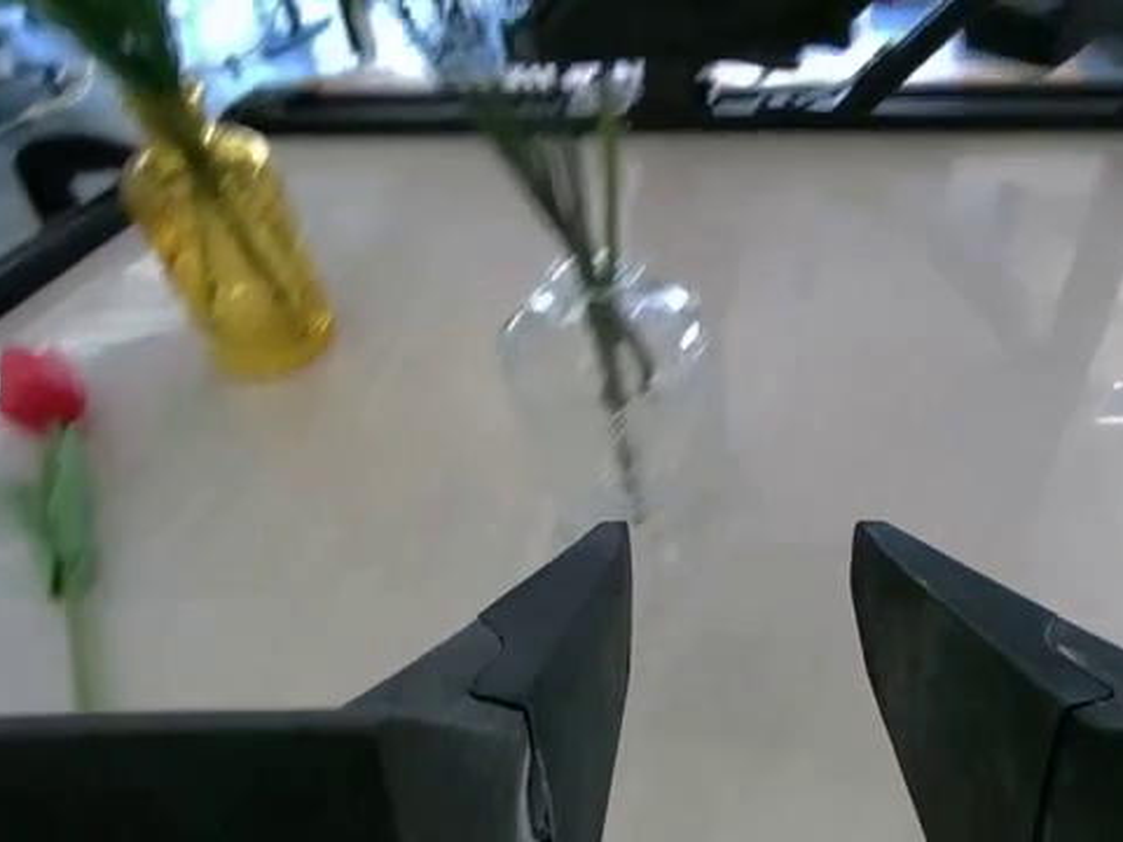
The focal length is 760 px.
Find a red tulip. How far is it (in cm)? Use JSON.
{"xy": [43, 396], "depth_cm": 33.5}
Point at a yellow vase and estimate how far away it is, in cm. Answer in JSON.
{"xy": [204, 195], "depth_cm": 32.4}
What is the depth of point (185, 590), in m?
0.277
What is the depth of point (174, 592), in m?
0.276
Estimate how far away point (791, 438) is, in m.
0.329
